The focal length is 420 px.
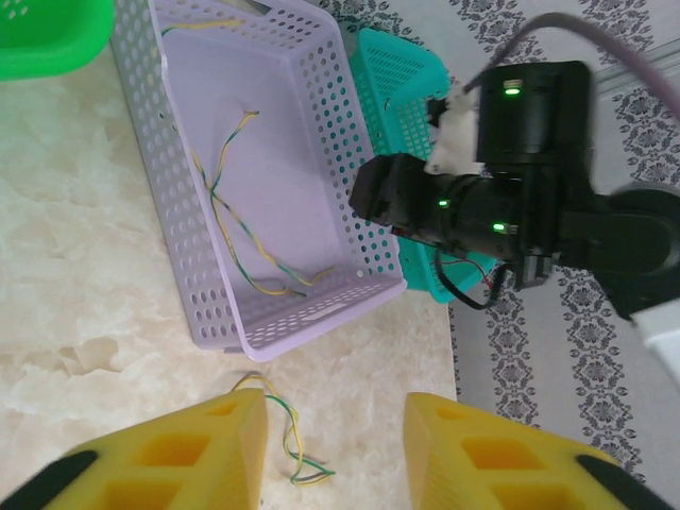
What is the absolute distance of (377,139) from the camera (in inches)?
19.70

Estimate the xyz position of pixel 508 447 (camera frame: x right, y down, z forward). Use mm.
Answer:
(30, 33, 72)

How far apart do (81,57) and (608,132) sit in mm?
776

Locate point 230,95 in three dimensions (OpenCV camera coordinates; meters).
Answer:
(-0.112, -0.178, 0.453)

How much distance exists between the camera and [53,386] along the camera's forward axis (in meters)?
0.283

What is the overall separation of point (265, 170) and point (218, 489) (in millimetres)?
436

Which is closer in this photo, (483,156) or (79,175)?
(483,156)

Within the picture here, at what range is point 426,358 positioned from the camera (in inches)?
26.08

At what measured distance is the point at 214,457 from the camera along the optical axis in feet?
0.210

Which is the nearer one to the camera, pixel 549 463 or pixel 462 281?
pixel 549 463

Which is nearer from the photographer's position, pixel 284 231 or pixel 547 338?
pixel 284 231

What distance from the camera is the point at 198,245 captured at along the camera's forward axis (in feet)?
1.079

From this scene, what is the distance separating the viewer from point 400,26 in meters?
0.605

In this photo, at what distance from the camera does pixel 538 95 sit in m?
0.242

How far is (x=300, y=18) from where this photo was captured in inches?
18.31

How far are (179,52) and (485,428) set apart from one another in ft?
1.472

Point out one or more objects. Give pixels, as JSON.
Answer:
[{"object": "yellow-green cable", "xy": [215, 196]}]

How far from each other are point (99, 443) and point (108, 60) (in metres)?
0.386
